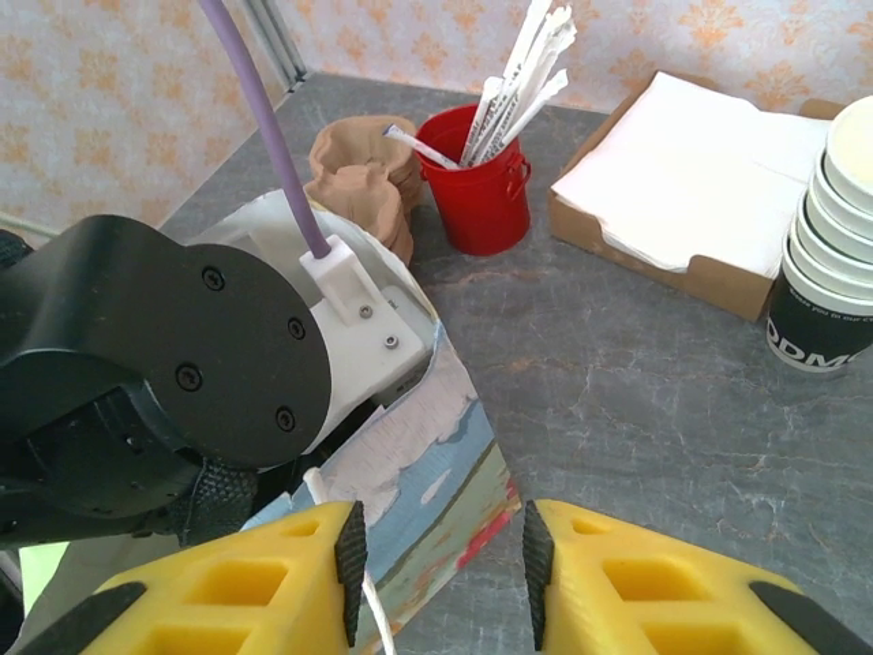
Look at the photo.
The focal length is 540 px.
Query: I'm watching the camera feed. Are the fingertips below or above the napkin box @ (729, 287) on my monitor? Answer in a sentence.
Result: The fingertips appear below the napkin box @ (729, 287) in the camera image.
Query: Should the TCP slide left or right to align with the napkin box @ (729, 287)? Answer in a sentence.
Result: From the hand's current position, the napkin box @ (729, 287) is to the right.
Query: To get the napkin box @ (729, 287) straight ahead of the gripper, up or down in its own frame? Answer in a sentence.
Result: To aim directly at the napkin box @ (729, 287), the end effector must shift, in its own frame, down.
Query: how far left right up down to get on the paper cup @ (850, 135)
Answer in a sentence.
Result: Aligning the claw with the paper cup @ (850, 135) in the gripper's own frame takes 0.218 m to the right and 0.039 m up.
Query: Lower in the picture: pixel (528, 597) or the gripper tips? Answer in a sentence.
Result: Pixel (528, 597) is lower in the picture.
